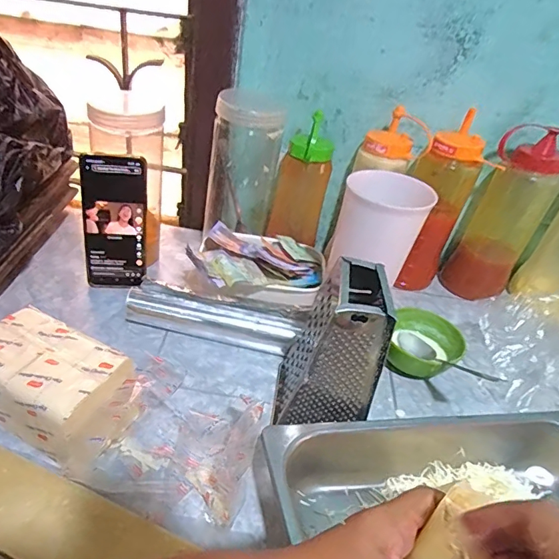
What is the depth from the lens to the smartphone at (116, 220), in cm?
56.8
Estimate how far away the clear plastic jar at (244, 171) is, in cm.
63.2
